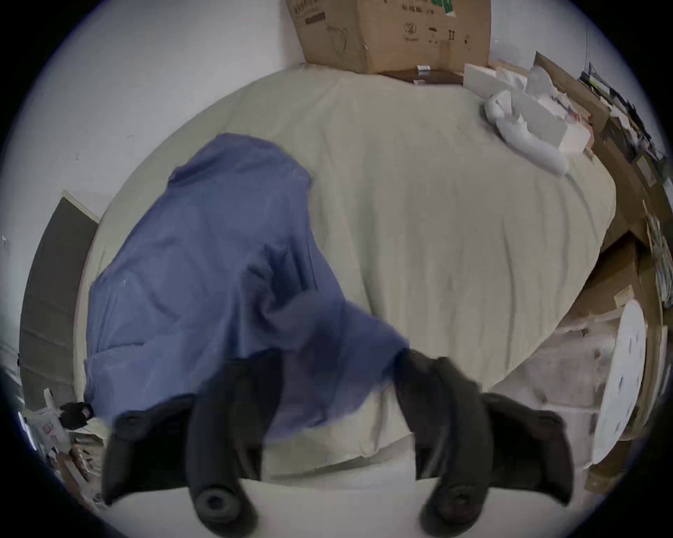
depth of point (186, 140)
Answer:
approximately 16.4 in
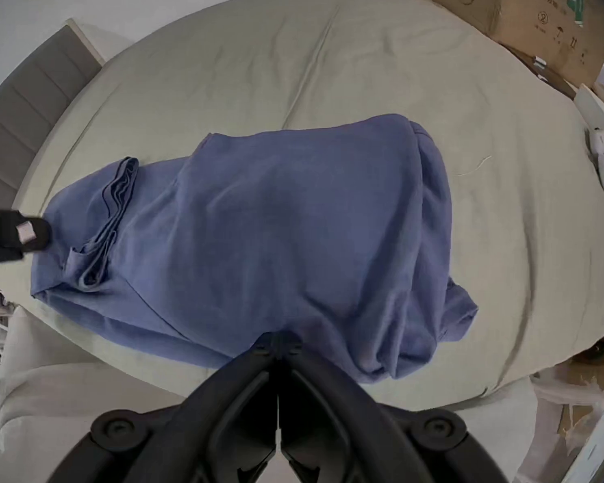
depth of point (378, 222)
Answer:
approximately 5.2 in
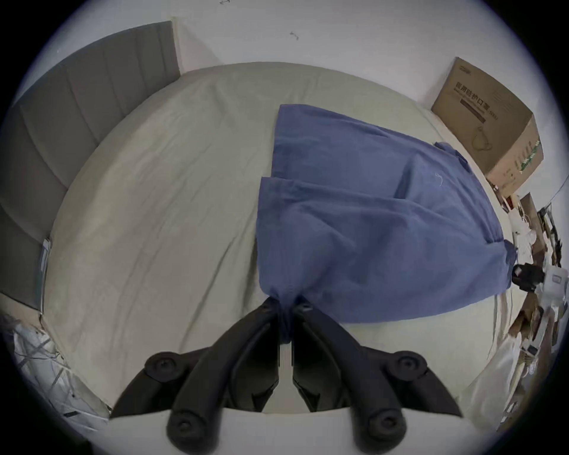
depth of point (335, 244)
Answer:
approximately 5.9 in
